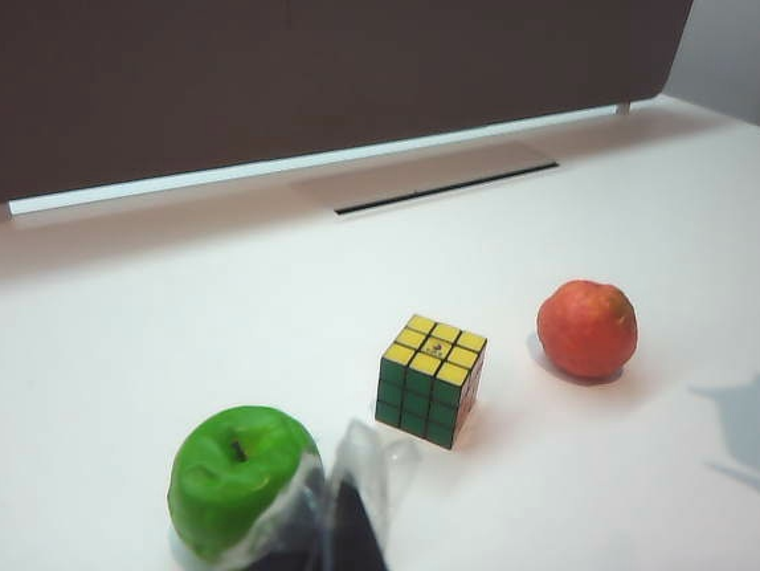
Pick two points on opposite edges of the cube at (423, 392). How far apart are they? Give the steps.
Real span ≈ 7.7 cm
Endpoints: (409, 432), (447, 325)
Apparent span = √((447 - 409)² + (432 - 325)²) = 114 px
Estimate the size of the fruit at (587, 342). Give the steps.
Real span ≈ 7.4 cm
Endpoints: (587, 280), (587, 376)
Apparent span = 376 - 280 = 96 px
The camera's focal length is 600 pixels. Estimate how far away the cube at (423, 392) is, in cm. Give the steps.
Depth = focal length × real span / apparent span = 600 × 7.7 / 114 = 40.5 cm
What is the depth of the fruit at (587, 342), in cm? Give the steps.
Depth = focal length × real span / apparent span = 600 × 7.4 / 96 = 46.2 cm
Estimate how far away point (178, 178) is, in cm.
73.1
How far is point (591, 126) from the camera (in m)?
1.037
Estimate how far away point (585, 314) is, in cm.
44.4
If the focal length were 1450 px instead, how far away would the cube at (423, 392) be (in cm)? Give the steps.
Depth = focal length × real span / apparent span = 1450 × 7.7 / 114 = 97.9 cm
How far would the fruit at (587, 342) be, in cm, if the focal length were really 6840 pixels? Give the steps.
Depth = focal length × real span / apparent span = 6840 × 7.4 / 96 = 527.2 cm
